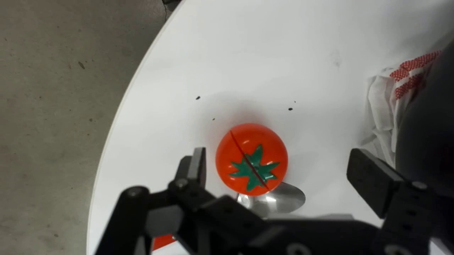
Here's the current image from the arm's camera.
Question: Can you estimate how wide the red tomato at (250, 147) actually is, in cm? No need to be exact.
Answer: 6cm

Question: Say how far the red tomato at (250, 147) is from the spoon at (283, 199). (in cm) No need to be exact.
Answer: 7cm

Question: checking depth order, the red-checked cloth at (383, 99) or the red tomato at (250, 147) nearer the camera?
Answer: the red tomato

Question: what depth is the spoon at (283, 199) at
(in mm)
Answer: 227mm

